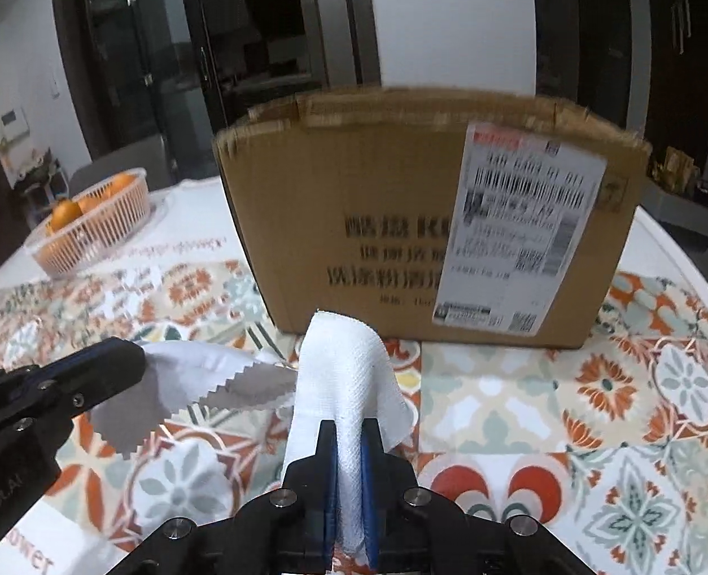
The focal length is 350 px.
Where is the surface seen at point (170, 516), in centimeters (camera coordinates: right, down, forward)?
(-10.7, 12.8, 14.8)

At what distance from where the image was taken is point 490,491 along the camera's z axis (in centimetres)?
14.9

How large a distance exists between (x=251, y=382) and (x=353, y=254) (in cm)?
9.2

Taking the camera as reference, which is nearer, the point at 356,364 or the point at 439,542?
the point at 439,542

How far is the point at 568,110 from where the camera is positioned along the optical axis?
210 mm

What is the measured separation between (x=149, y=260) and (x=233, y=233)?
117 mm

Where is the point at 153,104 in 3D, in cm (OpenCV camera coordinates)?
(-97.0, -95.4, 135.4)

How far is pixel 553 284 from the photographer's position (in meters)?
0.18

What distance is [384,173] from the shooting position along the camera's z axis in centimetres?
16.3

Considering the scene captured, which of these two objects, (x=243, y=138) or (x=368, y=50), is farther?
(x=368, y=50)

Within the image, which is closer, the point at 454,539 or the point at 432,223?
the point at 454,539

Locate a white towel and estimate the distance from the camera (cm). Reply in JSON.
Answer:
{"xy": [347, 367], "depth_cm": 12.3}

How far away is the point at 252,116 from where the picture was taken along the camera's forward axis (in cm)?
21.0

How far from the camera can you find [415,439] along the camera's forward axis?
0.18m

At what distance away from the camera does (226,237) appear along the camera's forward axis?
15.66 inches

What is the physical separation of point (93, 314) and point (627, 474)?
0.50 metres

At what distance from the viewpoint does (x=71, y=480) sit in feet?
0.53

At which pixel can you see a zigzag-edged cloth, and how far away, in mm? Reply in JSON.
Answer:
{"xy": [206, 383], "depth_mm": 126}

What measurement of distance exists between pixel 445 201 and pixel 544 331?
0.11 m
